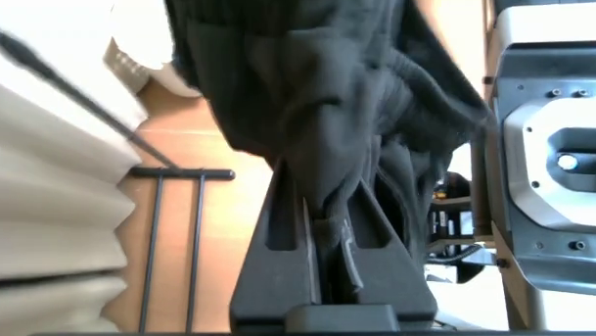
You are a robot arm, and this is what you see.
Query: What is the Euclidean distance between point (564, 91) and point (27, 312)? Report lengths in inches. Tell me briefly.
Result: Roughly 42.8 in.
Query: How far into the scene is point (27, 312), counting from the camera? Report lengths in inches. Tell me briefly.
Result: Somewhere near 28.4 in.
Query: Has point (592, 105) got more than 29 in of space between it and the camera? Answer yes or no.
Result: No.
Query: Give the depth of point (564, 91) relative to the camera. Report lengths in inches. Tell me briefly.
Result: Estimated at 14.5 in.
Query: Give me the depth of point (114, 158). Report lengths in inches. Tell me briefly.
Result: Depth: 42.1 in.
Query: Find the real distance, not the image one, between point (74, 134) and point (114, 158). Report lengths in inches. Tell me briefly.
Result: Best guess: 9.0 in.
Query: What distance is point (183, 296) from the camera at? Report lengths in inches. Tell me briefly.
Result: Roughly 44.1 in from the viewpoint.
